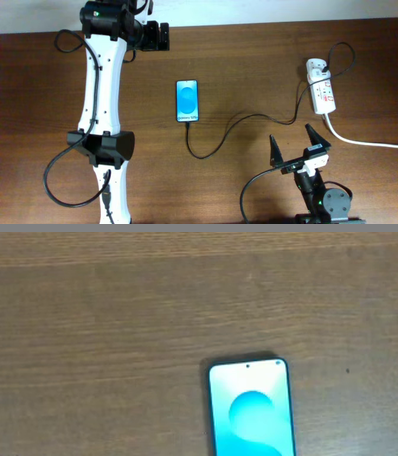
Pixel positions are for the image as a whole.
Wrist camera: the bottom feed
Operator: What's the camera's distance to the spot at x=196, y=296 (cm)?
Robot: ~36 cm
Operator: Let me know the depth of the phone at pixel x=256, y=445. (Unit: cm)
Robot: ~35 cm
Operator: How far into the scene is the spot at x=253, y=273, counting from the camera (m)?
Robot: ~0.37 m
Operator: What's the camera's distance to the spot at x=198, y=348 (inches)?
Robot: ~14 in
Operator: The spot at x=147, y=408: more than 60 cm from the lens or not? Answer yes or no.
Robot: no
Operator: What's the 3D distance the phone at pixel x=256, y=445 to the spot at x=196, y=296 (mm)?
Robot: ~148 mm
